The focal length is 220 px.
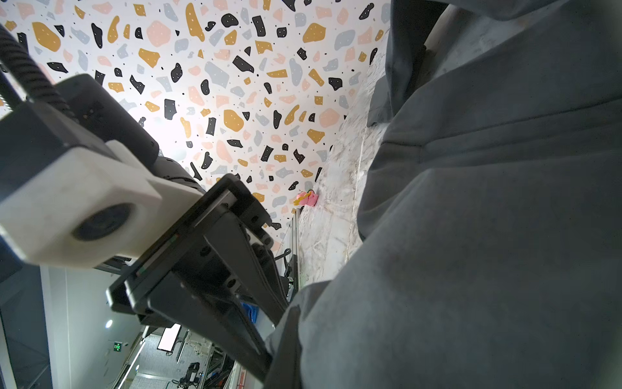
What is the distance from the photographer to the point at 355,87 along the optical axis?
63.4cm

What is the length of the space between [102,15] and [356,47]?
658 mm

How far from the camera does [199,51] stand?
0.592m

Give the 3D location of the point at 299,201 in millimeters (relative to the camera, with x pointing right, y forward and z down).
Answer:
(-20, 586, 22)

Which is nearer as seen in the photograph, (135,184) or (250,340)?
(135,184)

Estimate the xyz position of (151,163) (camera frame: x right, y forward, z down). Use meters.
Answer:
(-0.120, 0.169, -0.021)

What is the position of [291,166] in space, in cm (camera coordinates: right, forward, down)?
(-5.1, 73.0, -8.1)

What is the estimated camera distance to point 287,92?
0.637 m

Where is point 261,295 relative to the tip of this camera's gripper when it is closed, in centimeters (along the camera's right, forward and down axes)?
(-2.4, 2.8, 0.3)

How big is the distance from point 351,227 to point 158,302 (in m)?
0.291

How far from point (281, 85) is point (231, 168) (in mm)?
296

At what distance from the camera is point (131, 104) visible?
643 mm

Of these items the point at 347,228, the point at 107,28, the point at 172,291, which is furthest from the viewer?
the point at 107,28

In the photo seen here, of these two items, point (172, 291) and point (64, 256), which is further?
point (172, 291)

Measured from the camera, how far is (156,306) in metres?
0.117

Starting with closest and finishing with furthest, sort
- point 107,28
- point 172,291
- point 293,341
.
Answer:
1. point 293,341
2. point 172,291
3. point 107,28

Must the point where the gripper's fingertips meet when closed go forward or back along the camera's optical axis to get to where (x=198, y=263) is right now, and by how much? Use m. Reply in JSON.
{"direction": "forward", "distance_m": 0.041}

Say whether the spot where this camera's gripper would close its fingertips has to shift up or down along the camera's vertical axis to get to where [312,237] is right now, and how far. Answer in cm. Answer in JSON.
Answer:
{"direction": "down", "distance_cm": 5.3}

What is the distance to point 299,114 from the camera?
0.663m

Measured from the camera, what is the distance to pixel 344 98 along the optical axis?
2.119ft

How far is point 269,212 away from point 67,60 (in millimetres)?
688

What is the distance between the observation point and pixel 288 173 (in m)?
0.740

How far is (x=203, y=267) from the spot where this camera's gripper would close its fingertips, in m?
0.080

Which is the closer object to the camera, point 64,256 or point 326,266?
point 64,256

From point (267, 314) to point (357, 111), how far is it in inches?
19.37

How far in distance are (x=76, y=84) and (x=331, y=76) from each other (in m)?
0.587

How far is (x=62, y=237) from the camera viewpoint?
73mm
